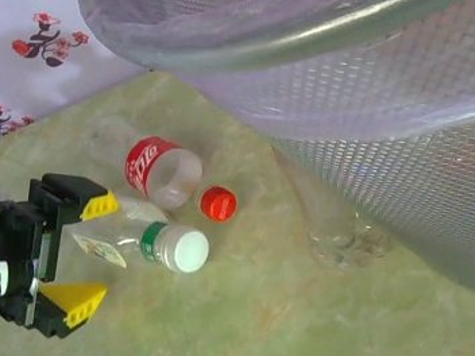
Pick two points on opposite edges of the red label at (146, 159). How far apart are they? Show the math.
True size ≈ 5.2 cm
Endpoints: (132, 184), (160, 139)
Apparent size = sqrt((160 - 132)^2 + (184 - 139)^2) = 53 px
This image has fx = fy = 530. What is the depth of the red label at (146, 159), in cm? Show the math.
Depth = focal length * true size / apparent size = 530 * 5.2 / 53 = 52.0 cm
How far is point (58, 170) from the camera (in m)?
0.718
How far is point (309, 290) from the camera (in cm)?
42.0
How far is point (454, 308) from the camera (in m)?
0.354
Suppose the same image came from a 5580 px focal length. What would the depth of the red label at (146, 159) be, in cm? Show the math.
Depth = focal length * true size / apparent size = 5580 * 5.2 / 53 = 547.5 cm
